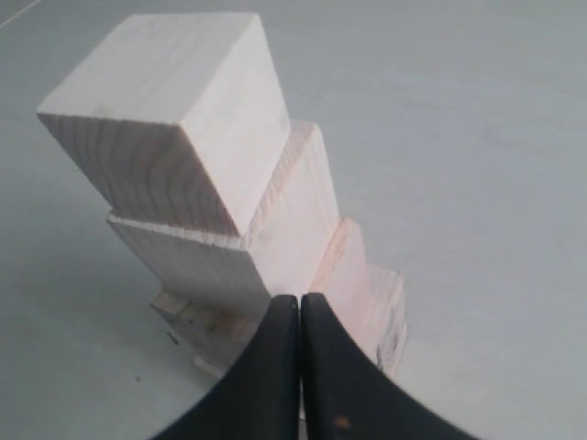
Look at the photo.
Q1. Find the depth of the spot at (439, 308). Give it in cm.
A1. 29 cm

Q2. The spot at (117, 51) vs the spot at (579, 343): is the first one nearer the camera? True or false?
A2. True

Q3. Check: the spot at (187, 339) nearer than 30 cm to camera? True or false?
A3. True

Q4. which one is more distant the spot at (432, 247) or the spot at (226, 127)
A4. The spot at (432, 247)

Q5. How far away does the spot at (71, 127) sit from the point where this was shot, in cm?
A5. 10 cm

